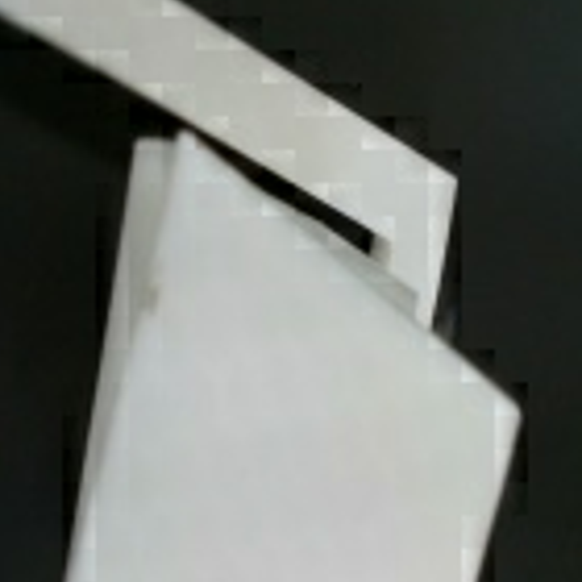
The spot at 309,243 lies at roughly 9.7cm from the camera.
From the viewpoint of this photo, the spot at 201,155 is 9.5cm away.
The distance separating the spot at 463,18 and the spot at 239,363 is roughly 19.9cm.
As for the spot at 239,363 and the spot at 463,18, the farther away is the spot at 463,18.
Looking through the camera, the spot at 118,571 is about 9.7cm away.
